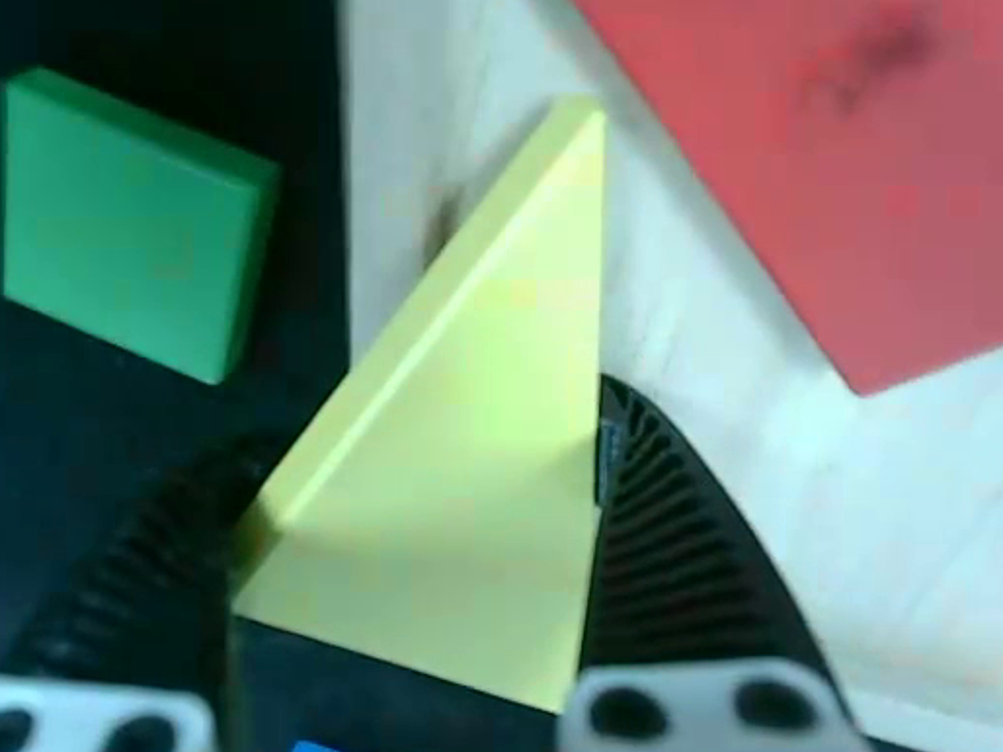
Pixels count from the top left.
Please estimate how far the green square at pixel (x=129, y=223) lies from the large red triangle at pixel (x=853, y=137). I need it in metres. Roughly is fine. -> 0.09 meters.
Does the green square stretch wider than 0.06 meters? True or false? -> False.
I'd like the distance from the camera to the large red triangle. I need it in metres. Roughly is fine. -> 0.09 meters.
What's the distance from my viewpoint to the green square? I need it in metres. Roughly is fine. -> 0.12 meters.
